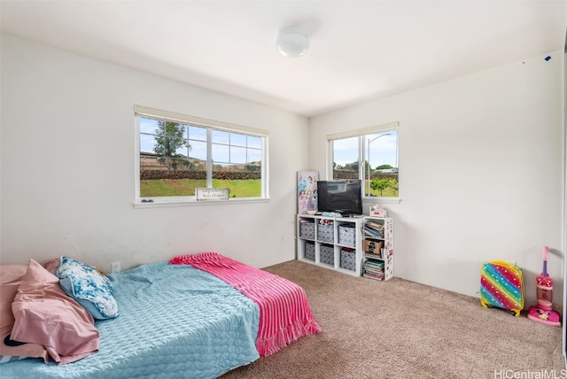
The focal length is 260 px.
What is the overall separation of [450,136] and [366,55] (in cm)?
145

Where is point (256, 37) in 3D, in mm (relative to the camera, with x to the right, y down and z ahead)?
(-226, -1270, 2143)

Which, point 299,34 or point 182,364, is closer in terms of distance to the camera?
point 182,364

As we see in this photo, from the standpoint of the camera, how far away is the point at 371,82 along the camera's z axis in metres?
3.07

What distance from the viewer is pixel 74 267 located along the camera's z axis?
192cm

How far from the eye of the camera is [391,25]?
1979 millimetres

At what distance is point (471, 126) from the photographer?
111 inches

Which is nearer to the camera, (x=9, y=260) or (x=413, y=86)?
(x=9, y=260)

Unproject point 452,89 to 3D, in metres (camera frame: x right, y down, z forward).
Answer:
(1.95, -1.15, 2.96)

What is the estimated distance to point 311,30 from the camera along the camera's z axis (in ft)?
6.72

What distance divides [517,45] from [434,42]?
2.48 feet

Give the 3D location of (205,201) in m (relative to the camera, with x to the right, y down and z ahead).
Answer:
(-0.99, 0.15, 3.24)

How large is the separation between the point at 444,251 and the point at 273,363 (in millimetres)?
2387

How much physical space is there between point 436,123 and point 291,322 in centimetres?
279

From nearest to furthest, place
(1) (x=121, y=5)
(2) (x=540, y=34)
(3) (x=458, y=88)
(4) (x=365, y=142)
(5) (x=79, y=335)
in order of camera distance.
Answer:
(5) (x=79, y=335), (1) (x=121, y=5), (2) (x=540, y=34), (3) (x=458, y=88), (4) (x=365, y=142)

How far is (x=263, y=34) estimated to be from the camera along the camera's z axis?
2105 mm

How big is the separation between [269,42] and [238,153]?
5.85ft

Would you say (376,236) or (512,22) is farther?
(376,236)

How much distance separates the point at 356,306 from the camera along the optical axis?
8.58 feet

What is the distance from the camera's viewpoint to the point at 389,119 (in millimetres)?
3541

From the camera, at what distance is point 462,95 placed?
289 cm

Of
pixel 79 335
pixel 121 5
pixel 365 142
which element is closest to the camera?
pixel 79 335

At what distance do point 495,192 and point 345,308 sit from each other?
6.50 ft
